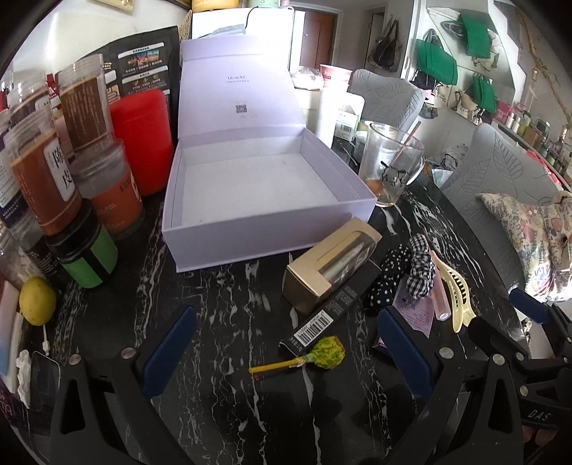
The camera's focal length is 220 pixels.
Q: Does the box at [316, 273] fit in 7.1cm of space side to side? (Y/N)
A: Y
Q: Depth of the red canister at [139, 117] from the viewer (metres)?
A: 0.198m
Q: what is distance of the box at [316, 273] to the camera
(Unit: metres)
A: 0.167m
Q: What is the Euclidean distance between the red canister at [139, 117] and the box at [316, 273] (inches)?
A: 10.9in
